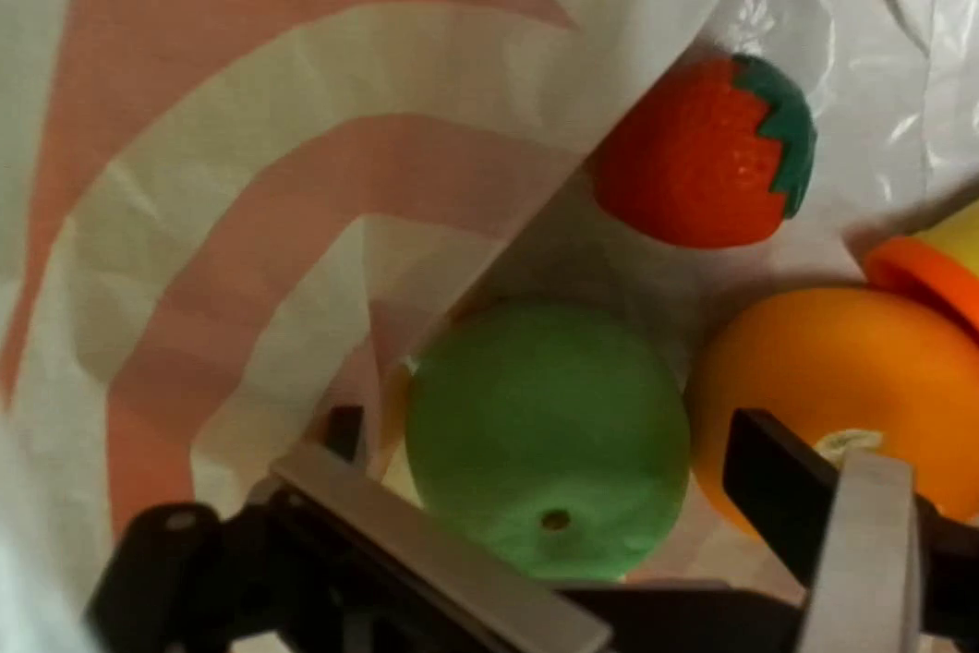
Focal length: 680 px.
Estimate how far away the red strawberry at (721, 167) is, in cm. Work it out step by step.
Actual size ≈ 4.5 cm
Edge pixels: (645, 95), (780, 223)
Apparent size = √((780 - 645)² + (223 - 95)²) = 186 px
Depth = focal length · actual size / apparent size = 680 · 4.5 / 186 = 16.5 cm
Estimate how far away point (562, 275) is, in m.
0.207
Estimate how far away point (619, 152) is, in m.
0.171
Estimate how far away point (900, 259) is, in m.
0.174
